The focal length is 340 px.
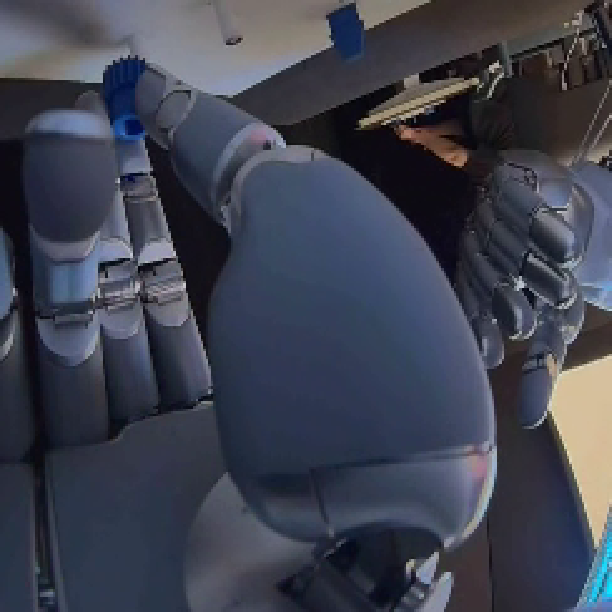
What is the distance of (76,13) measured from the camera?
0.074m

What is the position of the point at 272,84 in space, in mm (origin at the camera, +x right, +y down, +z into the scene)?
(-25, -159, 277)

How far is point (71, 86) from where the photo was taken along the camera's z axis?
118 mm

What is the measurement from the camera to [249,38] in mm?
159

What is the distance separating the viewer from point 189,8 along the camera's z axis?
0.350ft

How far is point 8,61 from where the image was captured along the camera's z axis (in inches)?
2.92

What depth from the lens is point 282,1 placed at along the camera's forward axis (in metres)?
0.132

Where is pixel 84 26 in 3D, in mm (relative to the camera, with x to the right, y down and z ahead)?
(-75, -77, 82)

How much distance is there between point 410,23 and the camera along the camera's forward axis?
0.782 feet

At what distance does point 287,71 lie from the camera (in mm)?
256

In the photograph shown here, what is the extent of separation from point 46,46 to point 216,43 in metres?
0.092

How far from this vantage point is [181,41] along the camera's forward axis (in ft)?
0.427

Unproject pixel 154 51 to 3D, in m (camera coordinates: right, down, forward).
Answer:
(-0.069, -0.095, 0.127)
